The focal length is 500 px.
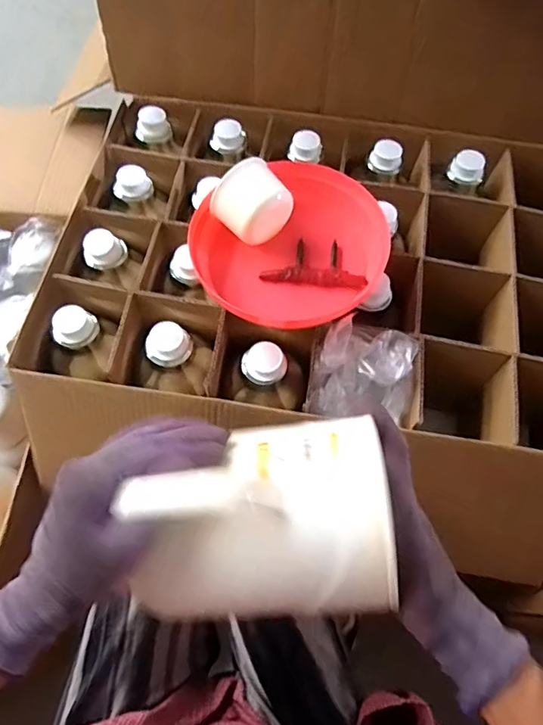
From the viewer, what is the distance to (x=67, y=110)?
3.037 ft

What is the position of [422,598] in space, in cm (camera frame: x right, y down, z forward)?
(9.4, 14.8, 31.1)

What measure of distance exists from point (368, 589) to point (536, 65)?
2.265 ft

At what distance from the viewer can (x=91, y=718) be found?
430 millimetres

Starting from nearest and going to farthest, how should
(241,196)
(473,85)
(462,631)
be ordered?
(462,631), (241,196), (473,85)

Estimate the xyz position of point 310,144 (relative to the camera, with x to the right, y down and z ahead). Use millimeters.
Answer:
(56, -312, 711)

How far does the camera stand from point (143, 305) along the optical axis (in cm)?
61.5

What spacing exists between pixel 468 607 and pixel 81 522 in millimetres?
239

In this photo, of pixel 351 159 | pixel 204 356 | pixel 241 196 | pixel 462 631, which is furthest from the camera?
pixel 351 159

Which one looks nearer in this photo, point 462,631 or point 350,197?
point 462,631

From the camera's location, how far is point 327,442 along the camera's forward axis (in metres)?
0.328

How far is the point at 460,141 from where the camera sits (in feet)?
2.380

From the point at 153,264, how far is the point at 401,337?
0.331 metres

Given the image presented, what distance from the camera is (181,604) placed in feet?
1.024

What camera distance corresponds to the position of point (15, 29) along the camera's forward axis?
1.505 m

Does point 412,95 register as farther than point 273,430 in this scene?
Yes

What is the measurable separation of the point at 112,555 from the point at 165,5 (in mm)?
729

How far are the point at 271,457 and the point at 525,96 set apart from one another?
0.646m

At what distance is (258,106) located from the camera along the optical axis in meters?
0.758

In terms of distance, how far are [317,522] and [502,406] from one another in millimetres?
366

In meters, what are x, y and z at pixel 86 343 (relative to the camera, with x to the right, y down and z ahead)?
(-0.217, -0.023, 0.583)

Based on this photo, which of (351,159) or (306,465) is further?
(351,159)

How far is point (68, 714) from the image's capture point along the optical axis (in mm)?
444
